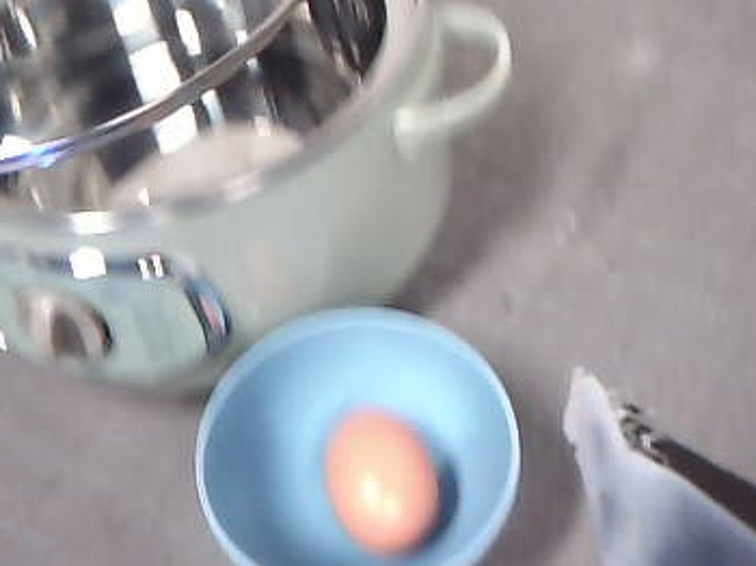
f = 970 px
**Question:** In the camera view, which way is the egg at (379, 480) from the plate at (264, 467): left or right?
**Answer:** right

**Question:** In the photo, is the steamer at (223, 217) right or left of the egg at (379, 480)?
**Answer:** left

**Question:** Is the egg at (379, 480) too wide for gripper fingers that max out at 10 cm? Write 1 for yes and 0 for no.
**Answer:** 0

